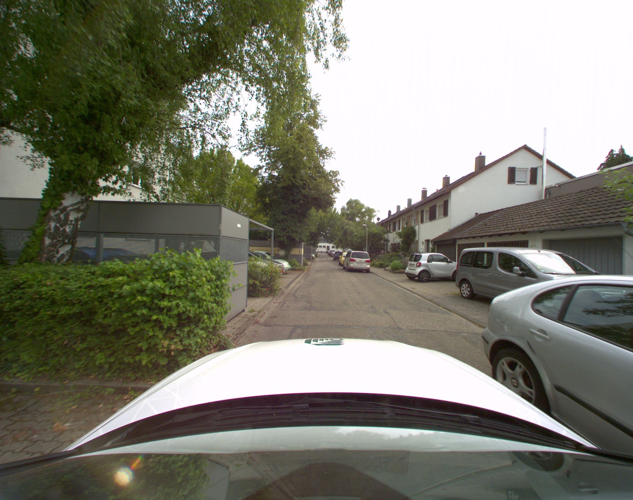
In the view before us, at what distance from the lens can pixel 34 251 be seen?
3704 mm

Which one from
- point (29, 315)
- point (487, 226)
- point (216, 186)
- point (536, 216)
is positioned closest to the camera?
point (29, 315)

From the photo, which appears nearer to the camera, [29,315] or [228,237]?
[29,315]

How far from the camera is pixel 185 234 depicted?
4.31 meters

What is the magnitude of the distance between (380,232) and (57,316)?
2812 cm

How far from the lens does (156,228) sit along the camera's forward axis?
434 centimetres

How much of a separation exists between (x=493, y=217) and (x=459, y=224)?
2.88 metres

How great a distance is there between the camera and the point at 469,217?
16980 mm

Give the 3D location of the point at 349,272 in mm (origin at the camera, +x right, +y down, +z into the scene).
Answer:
(2140, 1758, 17468)

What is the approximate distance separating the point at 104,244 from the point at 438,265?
13.1 m

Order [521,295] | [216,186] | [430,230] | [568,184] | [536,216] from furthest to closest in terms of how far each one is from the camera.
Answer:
[430,230], [568,184], [536,216], [216,186], [521,295]

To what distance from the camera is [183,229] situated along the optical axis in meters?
4.32

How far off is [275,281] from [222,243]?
404cm

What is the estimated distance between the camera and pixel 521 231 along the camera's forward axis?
9.27 meters

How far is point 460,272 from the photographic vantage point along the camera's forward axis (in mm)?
8598

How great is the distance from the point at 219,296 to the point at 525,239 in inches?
458

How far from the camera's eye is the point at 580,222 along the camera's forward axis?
24.1ft

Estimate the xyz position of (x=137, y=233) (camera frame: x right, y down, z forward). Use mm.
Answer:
(-3369, -276, 4356)

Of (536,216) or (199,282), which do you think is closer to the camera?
(199,282)

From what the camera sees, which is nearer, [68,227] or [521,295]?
[521,295]

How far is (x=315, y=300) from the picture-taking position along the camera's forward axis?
24.1ft

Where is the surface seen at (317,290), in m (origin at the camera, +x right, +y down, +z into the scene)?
(-0.12, 1.60, 9.18)

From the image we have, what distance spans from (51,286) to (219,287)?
1.85 meters
